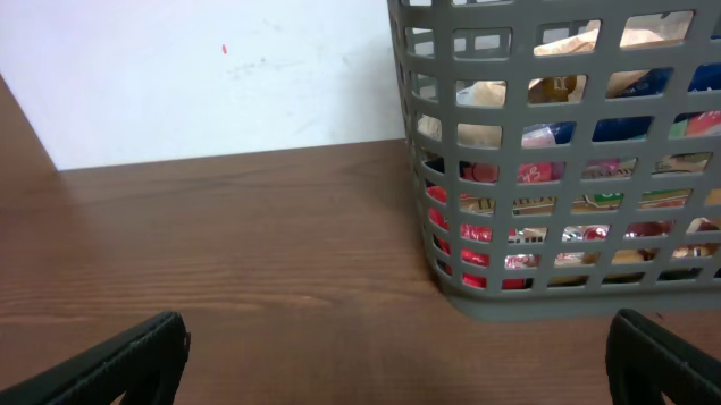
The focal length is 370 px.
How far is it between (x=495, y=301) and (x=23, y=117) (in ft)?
2.481

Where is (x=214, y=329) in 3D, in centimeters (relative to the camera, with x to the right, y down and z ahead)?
(-12.6, 10.9, 31.5)

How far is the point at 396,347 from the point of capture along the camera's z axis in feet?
0.928

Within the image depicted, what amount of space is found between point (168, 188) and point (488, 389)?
19.90 inches

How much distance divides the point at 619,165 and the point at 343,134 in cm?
46.7

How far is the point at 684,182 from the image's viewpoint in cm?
19.8

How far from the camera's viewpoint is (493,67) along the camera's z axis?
167mm

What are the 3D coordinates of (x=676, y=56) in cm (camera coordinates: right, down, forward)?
(13.7, -6.3, 15.8)

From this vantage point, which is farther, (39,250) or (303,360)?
(39,250)

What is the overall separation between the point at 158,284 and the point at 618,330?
0.394 metres

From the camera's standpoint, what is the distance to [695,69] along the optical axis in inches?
6.34

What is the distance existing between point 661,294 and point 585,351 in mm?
70

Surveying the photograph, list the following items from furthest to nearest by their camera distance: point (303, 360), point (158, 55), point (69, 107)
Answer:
point (69, 107) → point (158, 55) → point (303, 360)

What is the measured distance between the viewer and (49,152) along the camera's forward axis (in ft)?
2.085

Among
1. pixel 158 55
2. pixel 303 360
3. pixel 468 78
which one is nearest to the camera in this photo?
pixel 468 78

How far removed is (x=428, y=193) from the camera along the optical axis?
24.9 cm

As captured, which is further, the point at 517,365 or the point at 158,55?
the point at 158,55

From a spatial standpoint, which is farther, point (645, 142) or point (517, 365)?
point (517, 365)

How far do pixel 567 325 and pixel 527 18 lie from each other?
0.767 ft

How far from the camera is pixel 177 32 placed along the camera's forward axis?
0.535 metres

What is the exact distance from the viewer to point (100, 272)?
39.6 cm

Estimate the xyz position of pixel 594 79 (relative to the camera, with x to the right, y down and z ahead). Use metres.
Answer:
(0.106, -0.056, 0.166)

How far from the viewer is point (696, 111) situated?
172mm
